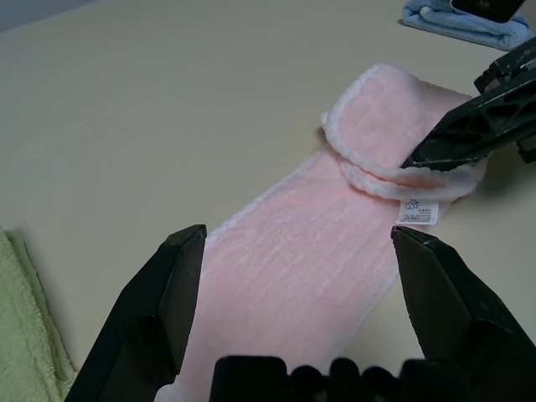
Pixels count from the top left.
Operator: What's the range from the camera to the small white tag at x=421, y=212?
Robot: 23 centimetres
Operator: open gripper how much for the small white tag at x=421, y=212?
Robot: 3 centimetres
